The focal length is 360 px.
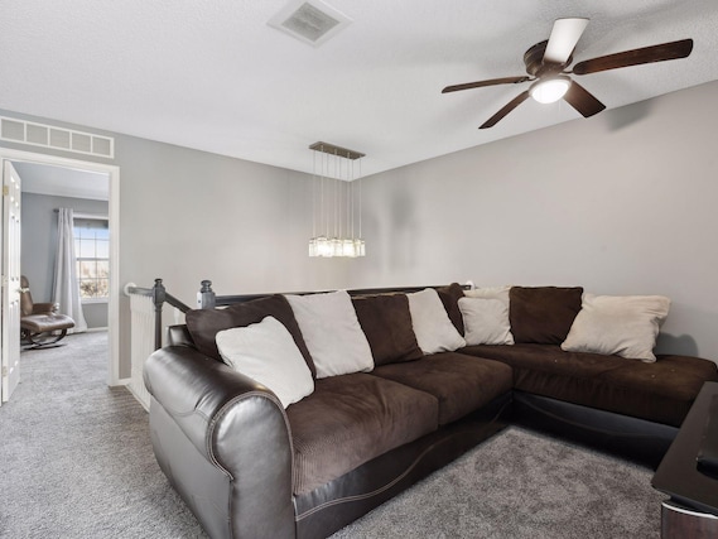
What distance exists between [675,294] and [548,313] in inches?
35.3

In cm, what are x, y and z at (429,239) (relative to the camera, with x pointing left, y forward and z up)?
(-87, 449, 37)

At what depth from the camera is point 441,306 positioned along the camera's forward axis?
2.95 m

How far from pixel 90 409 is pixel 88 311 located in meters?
4.73

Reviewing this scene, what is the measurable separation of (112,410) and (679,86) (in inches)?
197

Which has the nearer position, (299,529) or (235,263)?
(299,529)

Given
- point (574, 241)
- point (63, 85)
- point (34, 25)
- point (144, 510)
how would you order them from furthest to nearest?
point (574, 241) → point (63, 85) → point (34, 25) → point (144, 510)

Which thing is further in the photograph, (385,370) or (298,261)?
(298,261)

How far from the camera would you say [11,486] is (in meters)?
1.85

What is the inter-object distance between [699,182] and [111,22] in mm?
3998

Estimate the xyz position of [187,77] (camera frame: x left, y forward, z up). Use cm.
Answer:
(120, 253, 134)

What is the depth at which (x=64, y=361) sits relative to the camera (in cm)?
447

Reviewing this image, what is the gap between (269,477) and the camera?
1.21 m

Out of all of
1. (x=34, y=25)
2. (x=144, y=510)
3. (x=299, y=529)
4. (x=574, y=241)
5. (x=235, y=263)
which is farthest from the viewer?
(x=235, y=263)

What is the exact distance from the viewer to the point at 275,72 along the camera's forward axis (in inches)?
98.1

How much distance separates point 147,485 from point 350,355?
4.10 feet

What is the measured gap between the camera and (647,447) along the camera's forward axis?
6.78ft

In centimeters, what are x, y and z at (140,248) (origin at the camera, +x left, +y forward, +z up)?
(220, 362, 22)

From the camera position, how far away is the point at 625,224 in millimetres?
3044

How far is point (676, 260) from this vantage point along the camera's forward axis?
2799 millimetres

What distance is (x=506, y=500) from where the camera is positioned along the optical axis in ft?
5.81

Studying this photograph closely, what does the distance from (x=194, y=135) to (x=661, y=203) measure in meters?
4.17

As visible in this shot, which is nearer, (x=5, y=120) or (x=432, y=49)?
(x=432, y=49)
